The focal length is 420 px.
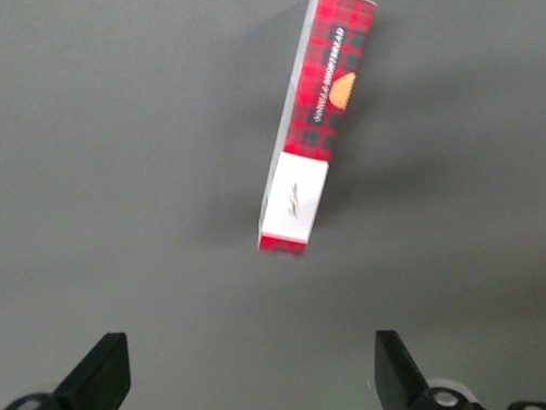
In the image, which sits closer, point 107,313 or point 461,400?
point 461,400

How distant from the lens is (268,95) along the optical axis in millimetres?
408

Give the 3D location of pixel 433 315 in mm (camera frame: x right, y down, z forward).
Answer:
(194, 134, 510)

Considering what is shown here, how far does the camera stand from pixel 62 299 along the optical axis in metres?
0.501

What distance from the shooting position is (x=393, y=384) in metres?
0.122

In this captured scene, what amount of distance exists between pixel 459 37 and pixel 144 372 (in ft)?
1.728

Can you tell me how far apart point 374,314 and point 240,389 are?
0.670 ft

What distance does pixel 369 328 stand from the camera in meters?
0.518

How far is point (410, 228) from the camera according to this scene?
18.27 inches

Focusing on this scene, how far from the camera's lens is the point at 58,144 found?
42.7 centimetres

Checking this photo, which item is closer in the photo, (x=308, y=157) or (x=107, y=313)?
(x=308, y=157)

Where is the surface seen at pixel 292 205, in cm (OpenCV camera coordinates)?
(1.7, 0.0, 35.9)

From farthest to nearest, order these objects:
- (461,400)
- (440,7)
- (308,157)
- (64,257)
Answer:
(64,257)
(440,7)
(308,157)
(461,400)

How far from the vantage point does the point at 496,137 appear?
42.4cm

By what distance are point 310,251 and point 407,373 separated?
359 mm

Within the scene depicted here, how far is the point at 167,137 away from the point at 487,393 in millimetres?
523

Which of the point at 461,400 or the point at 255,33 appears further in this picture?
the point at 255,33

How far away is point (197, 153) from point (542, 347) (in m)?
0.488

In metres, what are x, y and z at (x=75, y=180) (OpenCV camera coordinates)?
(-0.206, -0.026, 0.442)

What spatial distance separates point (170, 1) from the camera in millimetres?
376

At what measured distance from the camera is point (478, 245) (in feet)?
1.550

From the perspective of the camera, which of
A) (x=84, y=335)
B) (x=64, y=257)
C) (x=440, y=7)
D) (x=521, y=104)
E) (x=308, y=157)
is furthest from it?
(x=84, y=335)

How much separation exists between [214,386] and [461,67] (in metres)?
0.477
